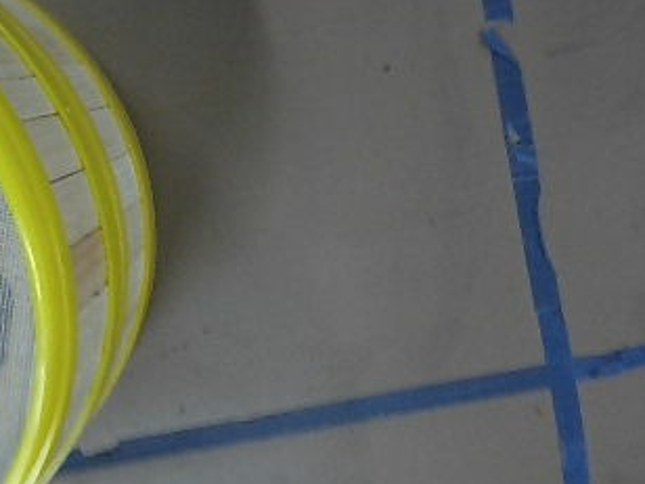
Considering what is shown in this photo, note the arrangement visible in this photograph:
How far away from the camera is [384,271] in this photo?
14.45 inches

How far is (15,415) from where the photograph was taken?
11.34 inches

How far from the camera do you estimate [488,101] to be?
0.354 metres

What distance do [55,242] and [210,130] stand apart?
0.123 m

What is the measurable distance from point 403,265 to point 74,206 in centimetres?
14.2

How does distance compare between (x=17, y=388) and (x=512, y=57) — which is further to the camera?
(x=512, y=57)

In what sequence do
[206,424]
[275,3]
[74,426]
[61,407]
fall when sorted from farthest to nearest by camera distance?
1. [206,424]
2. [275,3]
3. [74,426]
4. [61,407]

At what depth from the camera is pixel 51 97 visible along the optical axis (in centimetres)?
27.3

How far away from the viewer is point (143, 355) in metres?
0.374

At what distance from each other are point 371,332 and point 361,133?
7.6 centimetres

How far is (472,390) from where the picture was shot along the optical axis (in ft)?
1.235

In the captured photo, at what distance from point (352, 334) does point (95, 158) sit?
5.07 inches

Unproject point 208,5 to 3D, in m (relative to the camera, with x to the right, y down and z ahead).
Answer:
(-0.041, -0.085, 0.348)

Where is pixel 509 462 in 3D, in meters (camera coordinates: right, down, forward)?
(0.072, 0.085, 0.382)

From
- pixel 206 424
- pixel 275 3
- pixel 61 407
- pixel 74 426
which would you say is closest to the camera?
pixel 61 407

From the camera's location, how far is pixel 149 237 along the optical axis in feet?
1.147

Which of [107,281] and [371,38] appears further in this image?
[371,38]

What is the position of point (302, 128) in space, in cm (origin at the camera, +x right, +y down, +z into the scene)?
(-0.7, -4.1, 35.7)

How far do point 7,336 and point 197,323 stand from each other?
9.9 cm

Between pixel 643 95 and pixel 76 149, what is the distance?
202 millimetres

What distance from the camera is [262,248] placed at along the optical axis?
366mm

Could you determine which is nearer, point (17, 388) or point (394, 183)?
point (17, 388)

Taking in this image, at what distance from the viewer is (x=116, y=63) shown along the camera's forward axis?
1.154ft
